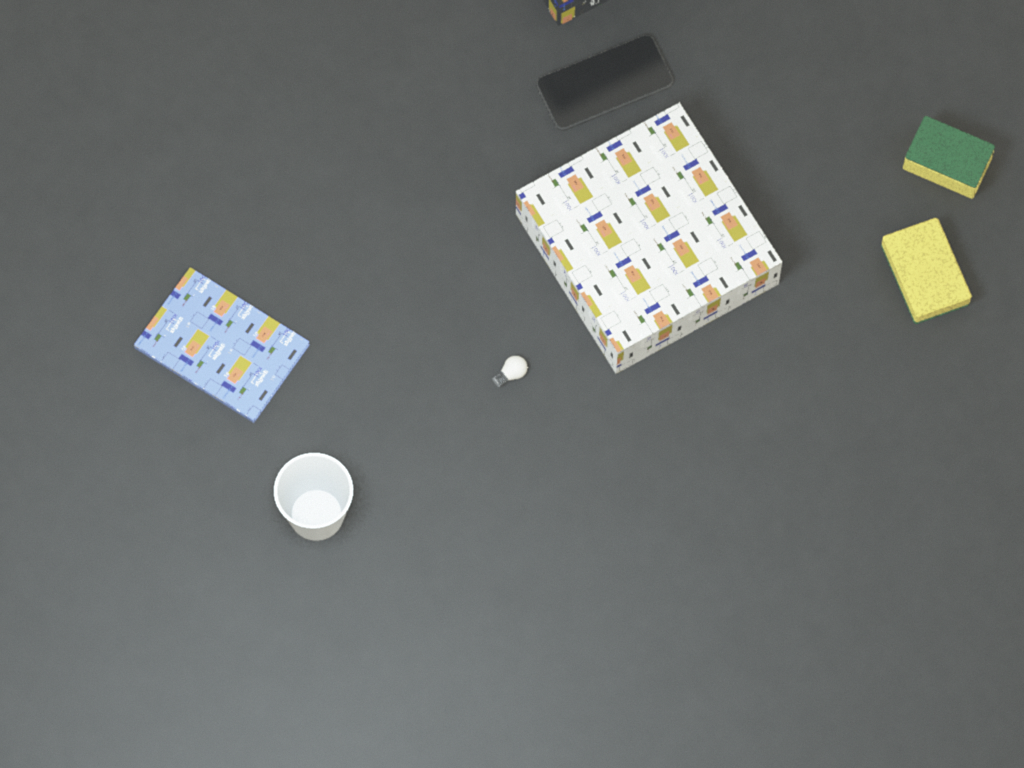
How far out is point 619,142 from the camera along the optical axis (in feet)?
17.69

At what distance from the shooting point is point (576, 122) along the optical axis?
5.47 m

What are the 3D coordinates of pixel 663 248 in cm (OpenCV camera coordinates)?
(17.9, -16.0, 534.6)

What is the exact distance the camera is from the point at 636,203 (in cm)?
536.5

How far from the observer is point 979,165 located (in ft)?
17.79

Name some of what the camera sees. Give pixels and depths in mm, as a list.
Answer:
- bulb (511, 370): 5350 mm
- sponge (948, 157): 5425 mm

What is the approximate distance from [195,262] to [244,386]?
174mm

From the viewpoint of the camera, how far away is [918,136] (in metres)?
5.43

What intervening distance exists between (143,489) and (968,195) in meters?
1.05

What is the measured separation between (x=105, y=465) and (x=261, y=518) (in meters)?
0.20

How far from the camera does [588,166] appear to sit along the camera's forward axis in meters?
5.38

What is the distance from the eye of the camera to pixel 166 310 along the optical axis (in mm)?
5388

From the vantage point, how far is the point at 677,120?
212.61 inches

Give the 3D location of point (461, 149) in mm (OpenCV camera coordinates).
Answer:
(-61, -284, 5470)

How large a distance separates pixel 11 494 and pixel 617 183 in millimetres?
807
